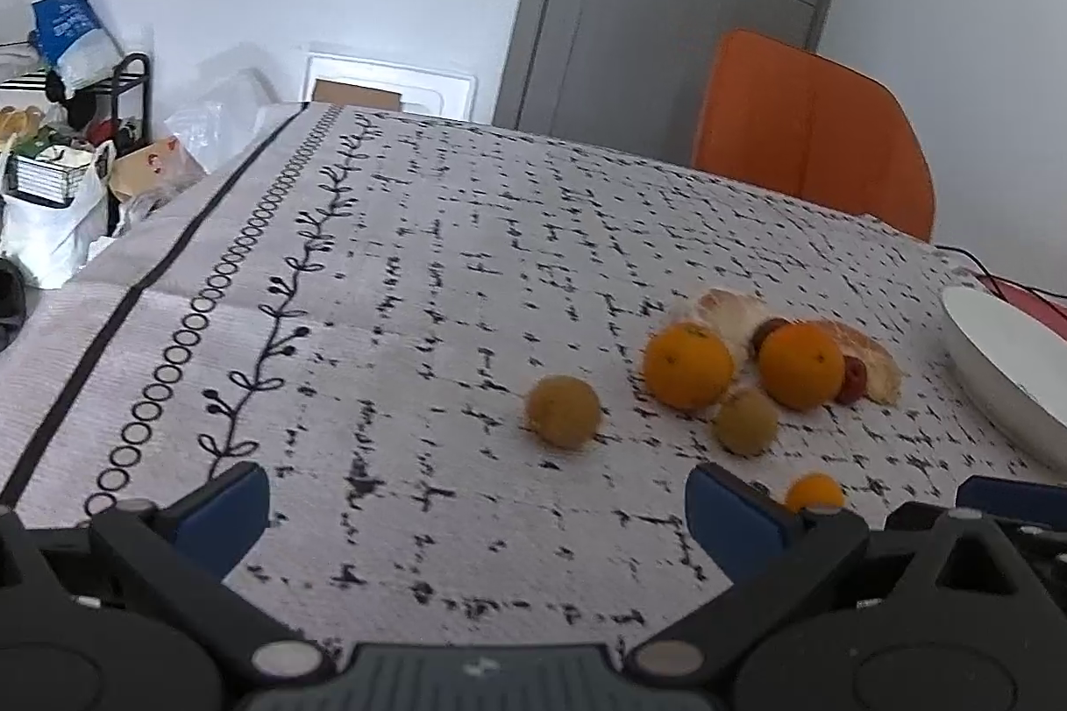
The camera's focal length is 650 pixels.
In a horizontally flipped copy of this photo, is the small brownish fruit at column 853, row 387 to the right or left of the small brown-yellow fruit at column 561, row 407?
=> left
After mirroring the image horizontally, which of the two has the larger x coordinate, the small brownish fruit at column 853, row 387 or the small brown-yellow fruit at column 561, row 407?
=> the small brown-yellow fruit
